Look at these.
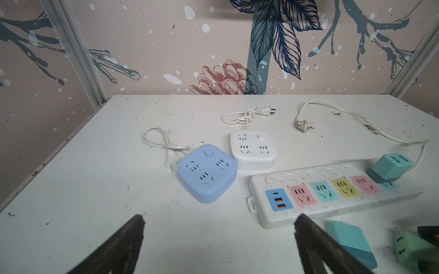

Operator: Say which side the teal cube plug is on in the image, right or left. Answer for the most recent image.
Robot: right
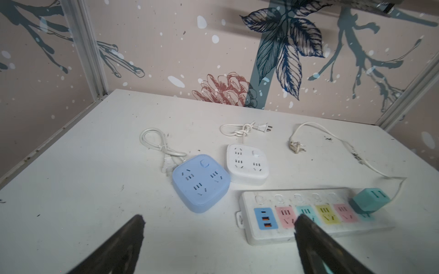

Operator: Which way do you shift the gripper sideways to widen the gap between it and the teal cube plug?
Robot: left
